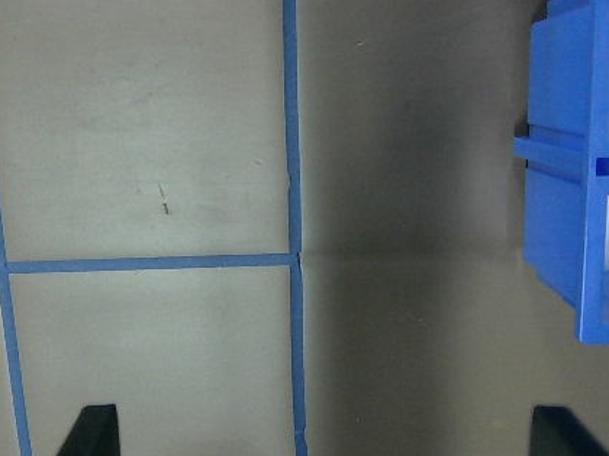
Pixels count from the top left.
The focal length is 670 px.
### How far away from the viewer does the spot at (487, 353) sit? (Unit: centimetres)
55.3cm.

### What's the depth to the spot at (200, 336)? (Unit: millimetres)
546mm.

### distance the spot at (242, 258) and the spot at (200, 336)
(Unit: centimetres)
7.5cm.

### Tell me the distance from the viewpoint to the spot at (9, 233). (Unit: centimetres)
52.3cm.

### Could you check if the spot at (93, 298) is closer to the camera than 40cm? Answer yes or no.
No.

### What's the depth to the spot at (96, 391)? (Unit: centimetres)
55.6cm.

